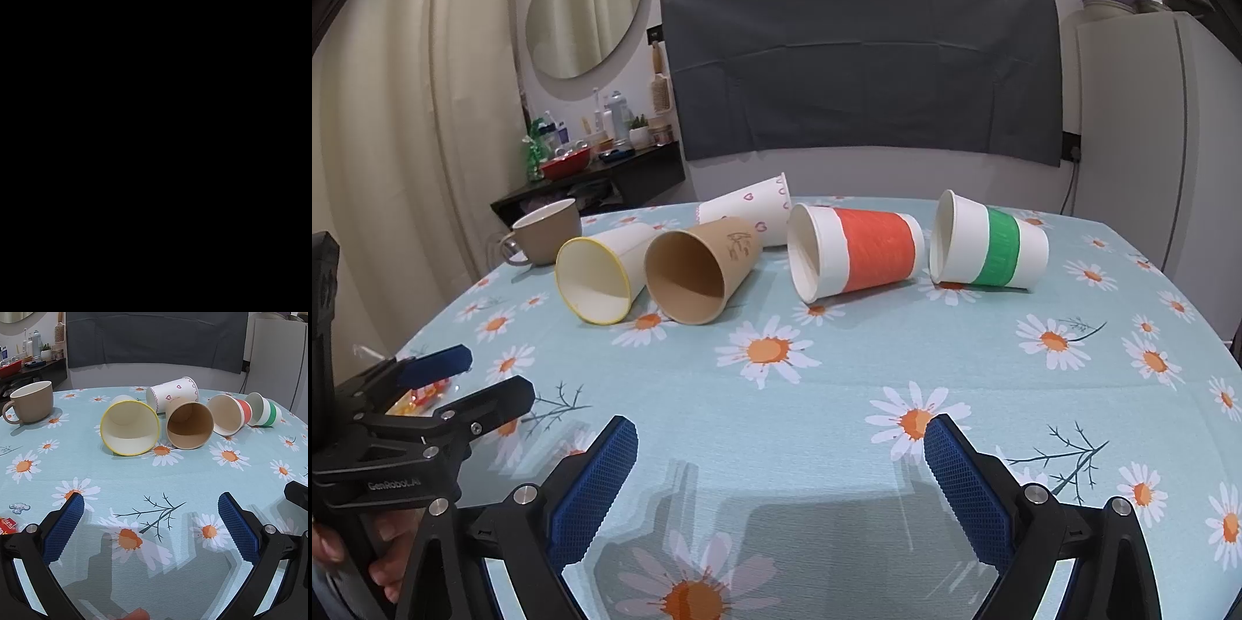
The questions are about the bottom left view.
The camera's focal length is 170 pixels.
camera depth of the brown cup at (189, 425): 27 cm.
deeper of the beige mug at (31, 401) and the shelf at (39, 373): The shelf.
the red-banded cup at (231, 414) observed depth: 26 cm.
